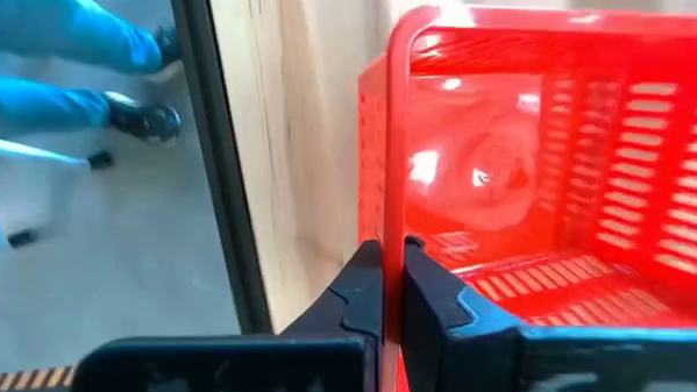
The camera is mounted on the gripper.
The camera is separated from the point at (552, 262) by 20.4 cm.
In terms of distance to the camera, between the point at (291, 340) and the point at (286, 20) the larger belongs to the point at (286, 20).
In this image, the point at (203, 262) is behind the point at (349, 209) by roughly 92.3 cm.
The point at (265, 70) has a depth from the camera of 20.6 cm.
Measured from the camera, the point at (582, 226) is 20.9 cm away.
